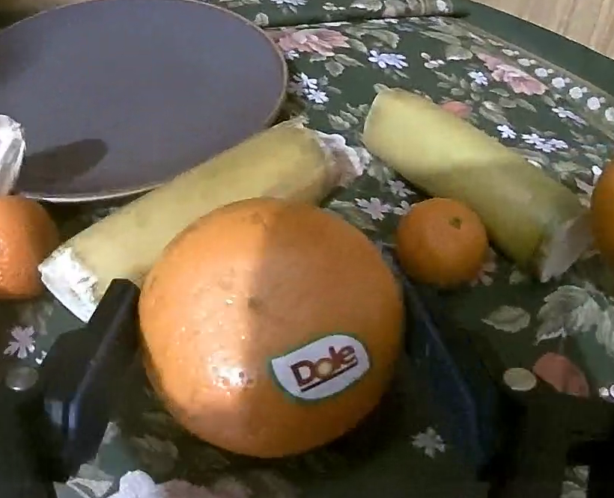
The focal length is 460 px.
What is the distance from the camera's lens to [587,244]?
0.162 meters

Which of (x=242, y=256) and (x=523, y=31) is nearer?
(x=242, y=256)

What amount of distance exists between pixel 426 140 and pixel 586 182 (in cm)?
10.5

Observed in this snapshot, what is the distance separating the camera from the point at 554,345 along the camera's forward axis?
15.1 centimetres

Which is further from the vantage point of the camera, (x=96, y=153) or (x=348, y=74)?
(x=348, y=74)

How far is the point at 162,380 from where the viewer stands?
0.319 feet

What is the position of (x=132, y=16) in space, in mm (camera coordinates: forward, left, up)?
(256, 114, 149)

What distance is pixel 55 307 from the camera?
0.144 metres

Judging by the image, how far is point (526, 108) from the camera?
274mm

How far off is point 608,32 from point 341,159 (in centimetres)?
25.2

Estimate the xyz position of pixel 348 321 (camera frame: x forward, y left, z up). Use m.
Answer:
(0.096, -0.009, -0.015)

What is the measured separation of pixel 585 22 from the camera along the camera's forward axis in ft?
0.931

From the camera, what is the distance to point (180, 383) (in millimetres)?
94

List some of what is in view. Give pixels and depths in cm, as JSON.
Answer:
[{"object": "stickered orange", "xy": [269, 324], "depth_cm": 9.2}]

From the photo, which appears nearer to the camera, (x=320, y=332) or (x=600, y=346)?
(x=320, y=332)

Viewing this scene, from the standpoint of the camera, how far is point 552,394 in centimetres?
7.4

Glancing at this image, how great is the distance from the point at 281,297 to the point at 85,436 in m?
0.048

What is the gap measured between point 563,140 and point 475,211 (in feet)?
0.398
